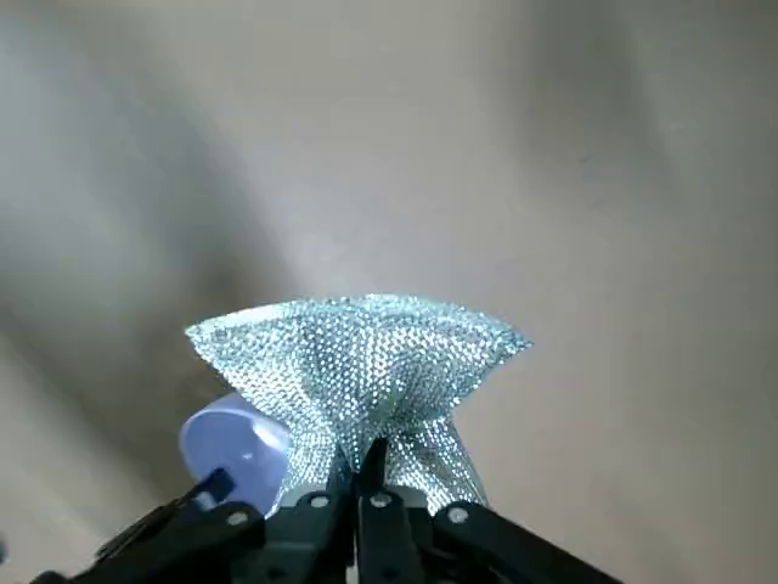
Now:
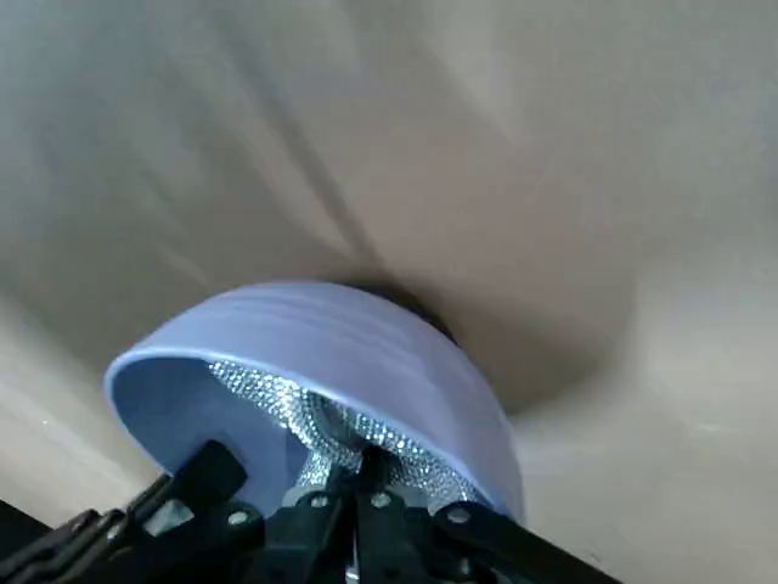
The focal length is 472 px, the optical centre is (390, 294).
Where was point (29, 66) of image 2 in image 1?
[139, 317]
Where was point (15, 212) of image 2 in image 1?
[104, 371]
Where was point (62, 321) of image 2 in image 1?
[107, 429]
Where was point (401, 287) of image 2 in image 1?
hidden
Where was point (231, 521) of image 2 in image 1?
on the gripper
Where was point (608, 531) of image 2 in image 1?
hidden
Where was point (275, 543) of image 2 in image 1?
on the gripper
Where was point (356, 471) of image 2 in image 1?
on the gripper
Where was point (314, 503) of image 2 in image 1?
on the gripper
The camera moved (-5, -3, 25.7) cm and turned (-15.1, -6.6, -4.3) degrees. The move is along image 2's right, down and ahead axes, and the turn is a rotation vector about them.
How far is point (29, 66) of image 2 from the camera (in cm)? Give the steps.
Same point in image 1: (139, 317)
Lens distortion: small
With the camera's turn undone = (139, 317) rotated by (15.1, 6.6, 4.3) degrees = (203, 176)
Shift in x = 203 - 29 = 174 px
Pixels from centre = 203 - 390 = -187 px
Depth = (focal length × move right - pixels from centre × move ahead) / shift = (472 × (-5) - (-187) × 25.7) / 174 = (-2360 - (-4805.9)) / 174 = 2445.9 / 174 = 14.1 cm
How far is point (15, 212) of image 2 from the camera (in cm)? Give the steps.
Same point in image 1: (104, 371)
Lens distortion: small
With the camera's turn undone = (104, 371) rotated by (15.1, 6.6, 4.3) degrees = (174, 227)
Shift in x = 174 - 15 = 159 px
Pixels from centre = 174 - 390 = -216 px
Depth = (focal length × move right - pixels from centre × move ahead) / shift = (472 × (-5) - (-216) × 25.7) / 159 = (-2360 - (-5551.2)) / 159 = 3191.2 / 159 = 20.1 cm
